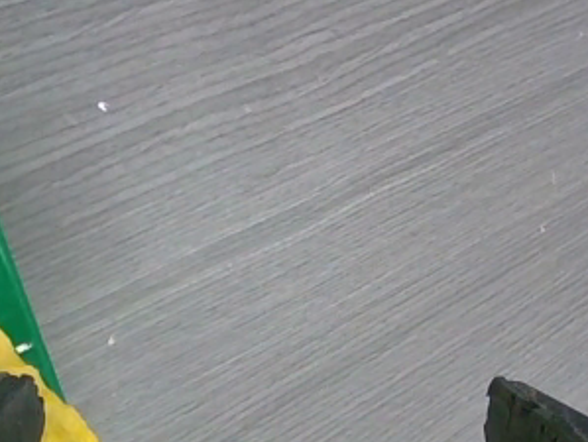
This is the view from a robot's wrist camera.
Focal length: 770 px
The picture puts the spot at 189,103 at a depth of 250 mm.
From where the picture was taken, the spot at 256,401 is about 280 mm away.
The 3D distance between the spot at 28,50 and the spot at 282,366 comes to 139 mm.
